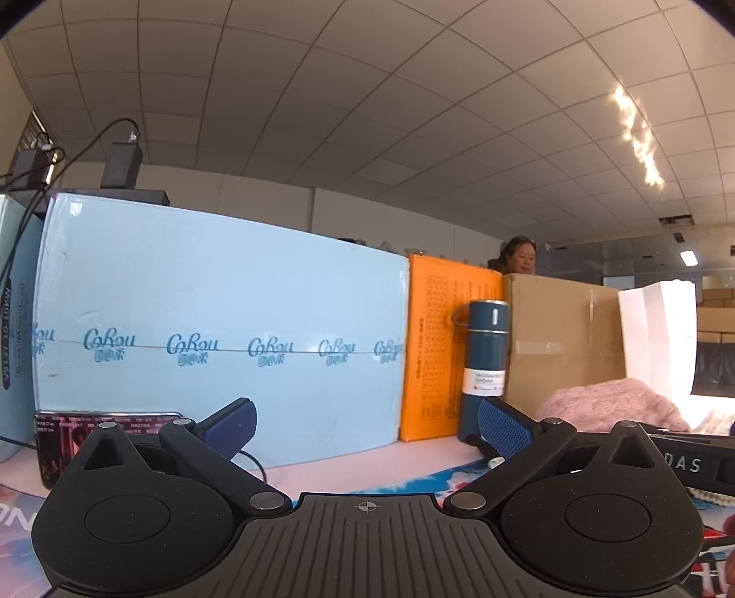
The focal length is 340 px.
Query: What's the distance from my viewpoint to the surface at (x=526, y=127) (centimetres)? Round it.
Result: 235 centimetres
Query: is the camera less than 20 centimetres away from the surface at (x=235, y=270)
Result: No
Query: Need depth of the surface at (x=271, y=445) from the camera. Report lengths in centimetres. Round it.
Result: 35 centimetres
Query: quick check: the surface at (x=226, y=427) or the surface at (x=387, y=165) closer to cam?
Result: The surface at (x=226, y=427)
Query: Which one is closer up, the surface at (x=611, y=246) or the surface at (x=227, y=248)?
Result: The surface at (x=227, y=248)
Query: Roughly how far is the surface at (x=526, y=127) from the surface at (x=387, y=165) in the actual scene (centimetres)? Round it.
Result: 156 centimetres
